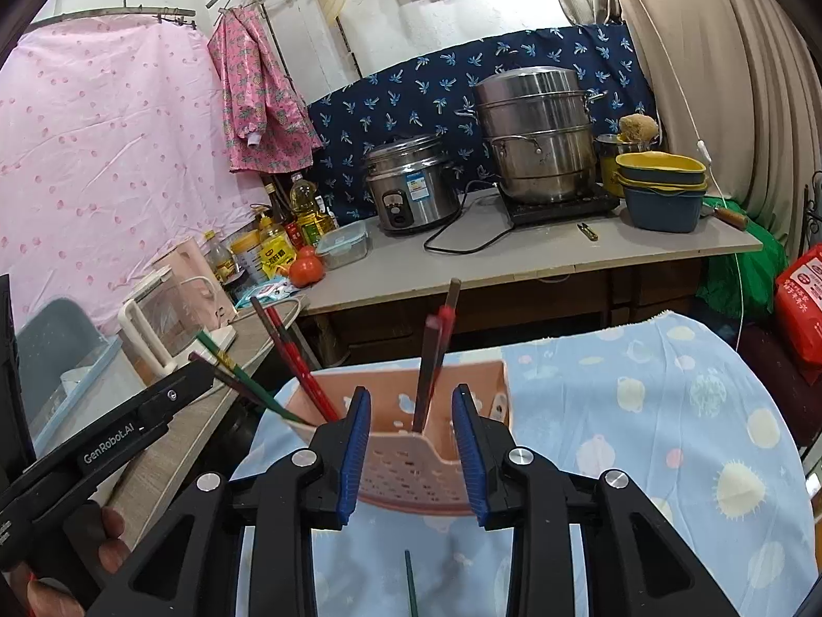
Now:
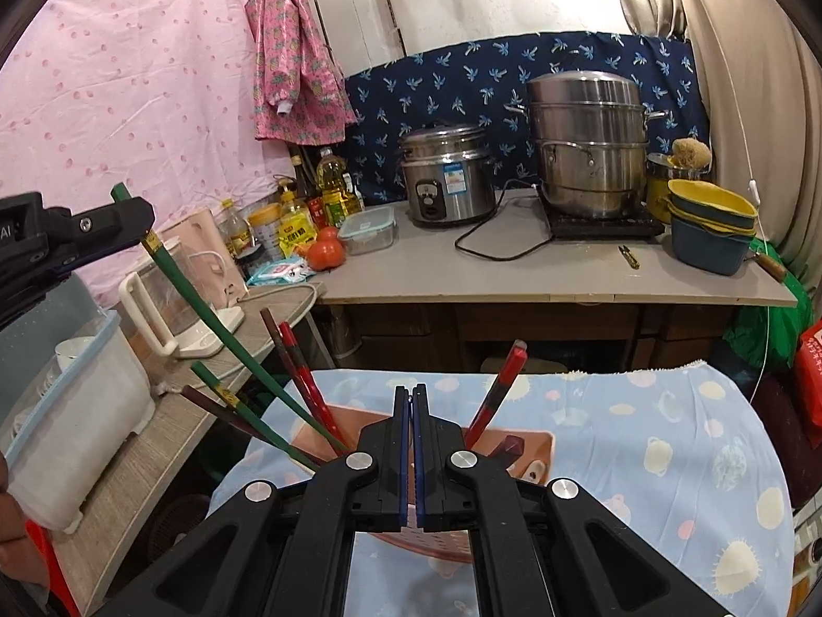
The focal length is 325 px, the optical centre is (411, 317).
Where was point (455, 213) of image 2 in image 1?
[421, 218]
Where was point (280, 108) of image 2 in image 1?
[250, 140]
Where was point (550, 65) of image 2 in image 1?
[495, 68]
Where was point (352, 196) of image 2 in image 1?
[326, 216]
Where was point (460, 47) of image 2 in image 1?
[411, 63]
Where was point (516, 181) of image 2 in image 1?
[478, 182]
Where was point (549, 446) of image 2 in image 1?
[503, 371]
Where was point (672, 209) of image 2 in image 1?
[622, 180]
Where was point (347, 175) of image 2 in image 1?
[319, 198]
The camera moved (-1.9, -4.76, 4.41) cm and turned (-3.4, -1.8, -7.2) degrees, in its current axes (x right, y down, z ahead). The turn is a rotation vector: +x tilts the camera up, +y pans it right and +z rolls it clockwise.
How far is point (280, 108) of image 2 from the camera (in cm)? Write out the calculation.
In image 1: (250, 140)
Lens distortion: too large to triangulate
Depth ≈ 77.8 cm
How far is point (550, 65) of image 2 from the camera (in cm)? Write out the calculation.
In image 1: (495, 68)
Lens distortion: too large to triangulate
Depth ≈ 67.3 cm
